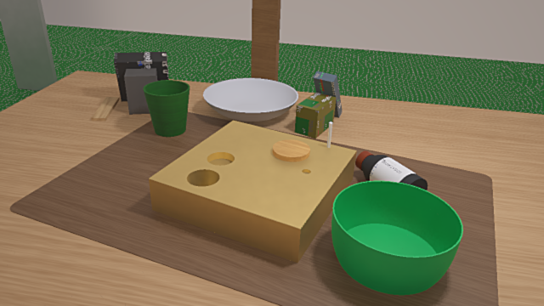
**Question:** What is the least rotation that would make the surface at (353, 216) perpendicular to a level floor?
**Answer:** 15°

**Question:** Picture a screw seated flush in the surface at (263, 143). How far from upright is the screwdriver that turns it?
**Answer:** 0°

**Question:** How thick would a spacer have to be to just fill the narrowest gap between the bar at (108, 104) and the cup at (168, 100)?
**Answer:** 10.4 centimeters

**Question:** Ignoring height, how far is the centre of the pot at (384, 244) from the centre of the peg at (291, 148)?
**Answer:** 19.5 centimeters

